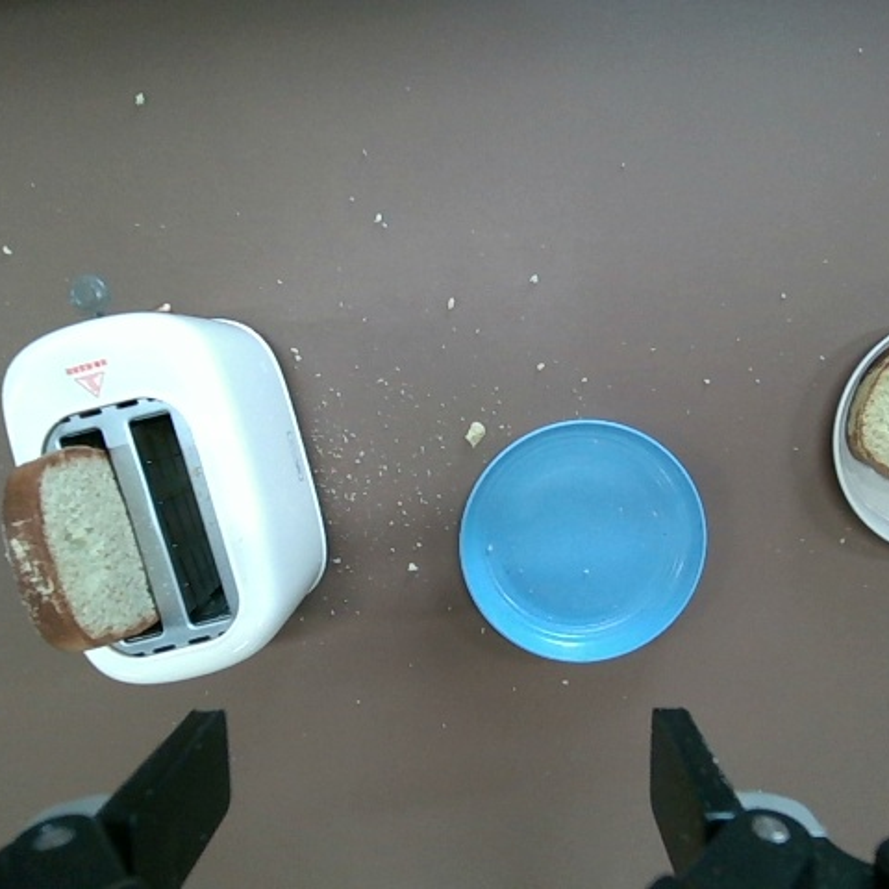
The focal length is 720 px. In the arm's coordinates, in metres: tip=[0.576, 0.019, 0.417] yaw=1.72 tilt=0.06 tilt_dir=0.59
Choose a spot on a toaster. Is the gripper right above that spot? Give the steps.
Toaster: at (182, 399)
Going straight down, the gripper lands at: (461, 456)
Error right in the picture ~ -0.157 m
Error up in the picture ~ 0.061 m
Picture right, in the arm's axes = (cos(yaw), sin(yaw)) = (cos(1.72), sin(1.72)) = (-0.149, 0.989)
Picture up, in the arm's axes = (-sin(yaw), cos(yaw)) = (-0.989, -0.149)
Move = error right * picture right + error up * picture up = -0.157 * (-0.149, 0.989) + 0.061 * (-0.989, -0.149) = (-0.037, -0.164) m
Target = tip + move = (0.576, 0.019) + (-0.037, -0.164) = (0.539, -0.145) m
Length of the move = sqrt((-0.037)**2 + (-0.164)**2) = 0.168 m
Lined up (within 0.02 m)? 0.168 >= 0.02, so no
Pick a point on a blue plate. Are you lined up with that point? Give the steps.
Blue plate: at (582, 526)
Going straight down, the gripper lands at: (461, 456)
Error right in the picture ~ 0.097 m
Error up in the picture ~ -0.060 m
Picture right, in the arm's axes = (cos(yaw), sin(yaw)) = (cos(1.72), sin(1.72)) = (-0.149, 0.989)
Picture up, in the arm's axes = (-sin(yaw), cos(yaw)) = (-0.989, -0.149)
Move = error right * picture right + error up * picture up = 0.097 * (-0.149, 0.989) + (-0.060) * (-0.989, -0.149) = (0.045, 0.105) m
Target = tip + move = (0.576, 0.019) + (0.045, 0.105) = (0.621, 0.124) m
Length of the move = sqrt(0.045**2 + 0.105**2) = 0.114 m
Lined up (within 0.02 m)? 0.114 >= 0.02, so no
